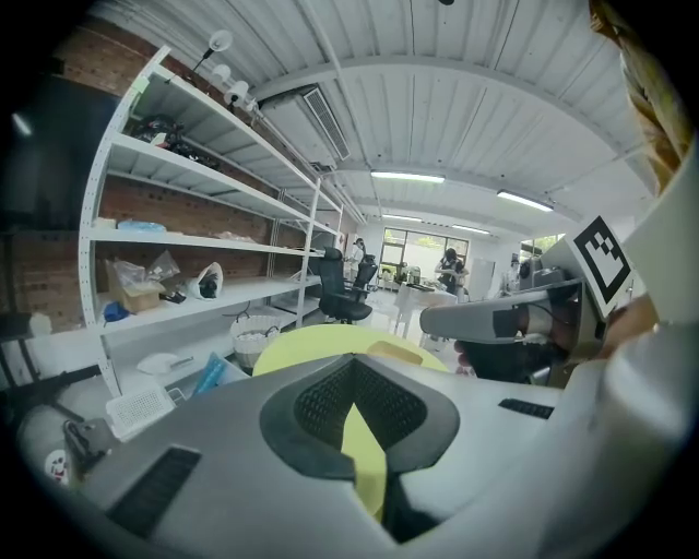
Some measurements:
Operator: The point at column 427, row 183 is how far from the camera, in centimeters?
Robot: 318.4 cm
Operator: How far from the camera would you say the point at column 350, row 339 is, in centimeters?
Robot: 64.3 cm
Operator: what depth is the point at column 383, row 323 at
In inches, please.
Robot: 118.9 in
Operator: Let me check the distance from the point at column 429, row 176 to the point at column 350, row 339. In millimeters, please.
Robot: 2759 mm
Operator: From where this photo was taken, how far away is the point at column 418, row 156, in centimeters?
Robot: 232.6 cm
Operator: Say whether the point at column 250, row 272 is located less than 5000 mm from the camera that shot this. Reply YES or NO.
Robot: YES
